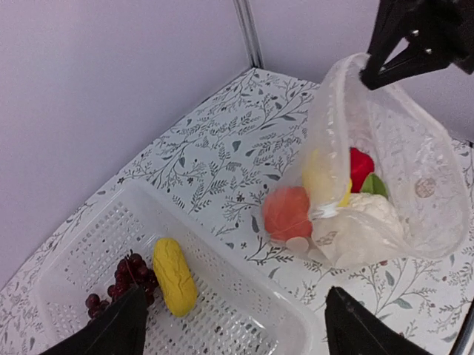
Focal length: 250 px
Suppose the picture is drawn on a screen starting at its top row. Which shows up first, the red pepper seen at (361, 166) or the white cauliflower?
the red pepper
After turning the image a quarter turn counterclockwise, would the orange pumpkin sit above or below the red pepper seen at (361, 166)?
below
Would moving the gripper left in the camera's view bring it closer to the white cauliflower?
no
Scanning the picture right to left like Arabic text, which would you reach first, the red pepper seen at (361, 166) or the orange pumpkin?
the red pepper
Bucketing x into two bins where bin 0 is the right half, which does the white cauliflower fall in, column 0 or column 1?
column 0
